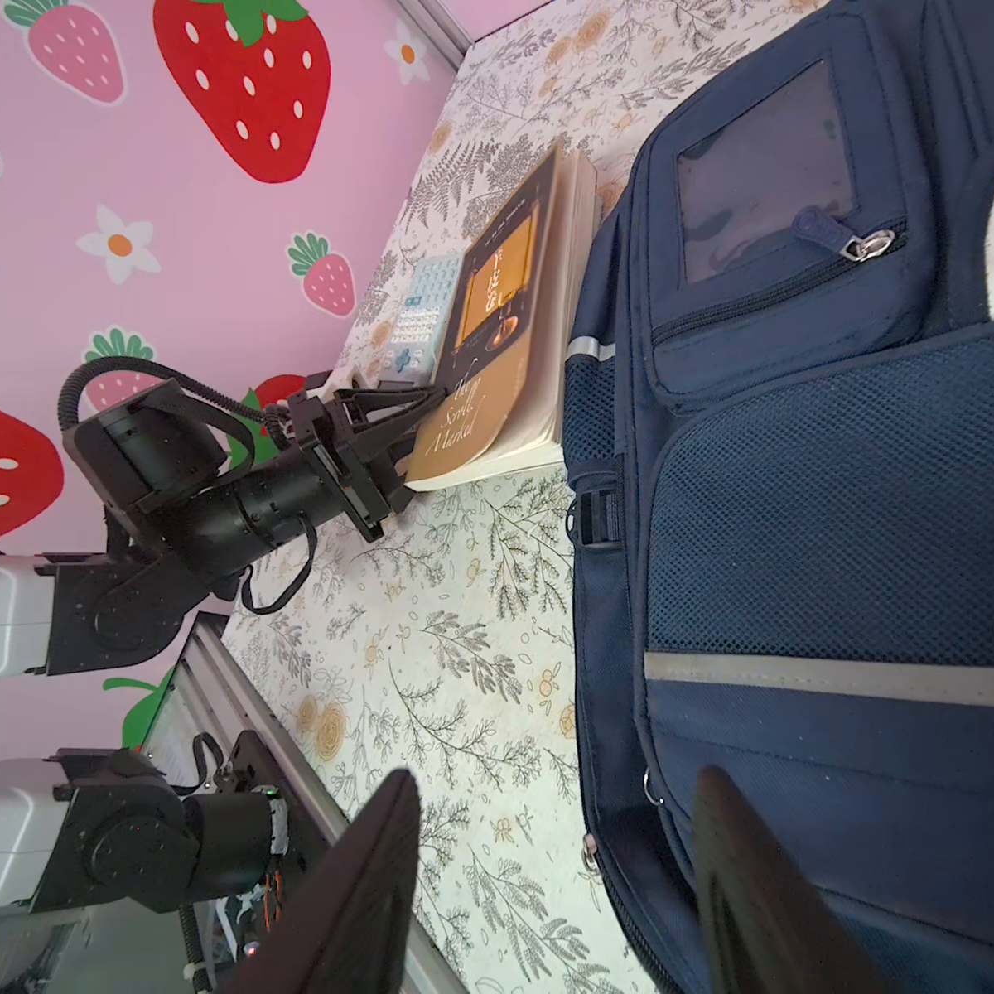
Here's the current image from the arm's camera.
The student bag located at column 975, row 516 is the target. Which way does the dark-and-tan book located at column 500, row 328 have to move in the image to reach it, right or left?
right
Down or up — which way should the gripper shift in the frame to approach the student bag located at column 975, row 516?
up
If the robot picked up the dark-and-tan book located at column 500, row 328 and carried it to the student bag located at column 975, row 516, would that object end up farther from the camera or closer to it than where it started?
closer
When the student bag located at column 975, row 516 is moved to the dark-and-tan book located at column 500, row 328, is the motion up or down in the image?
up
